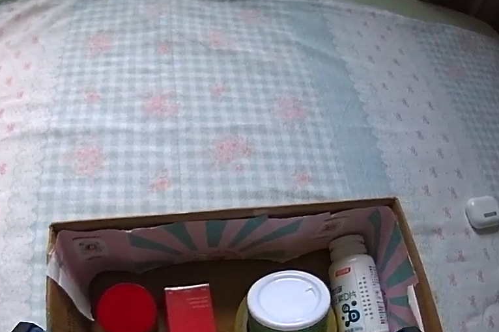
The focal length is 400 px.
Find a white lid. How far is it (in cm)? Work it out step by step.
Position in the image: (290, 302)
Edge pixels: (247, 300), (329, 300)
Size in pixels = 329 - 247 = 82 px
Actual size ~ 6.8 cm
Distance from the camera = focal length * actual size / size in pixels = 400 * 6.8 / 82 = 33.2 cm
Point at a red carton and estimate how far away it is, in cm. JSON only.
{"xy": [188, 304], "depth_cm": 35.0}
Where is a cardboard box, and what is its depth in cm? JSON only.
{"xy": [83, 254], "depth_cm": 35.1}
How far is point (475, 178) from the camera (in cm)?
50.1
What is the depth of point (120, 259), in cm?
36.6
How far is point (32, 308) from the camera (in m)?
0.367
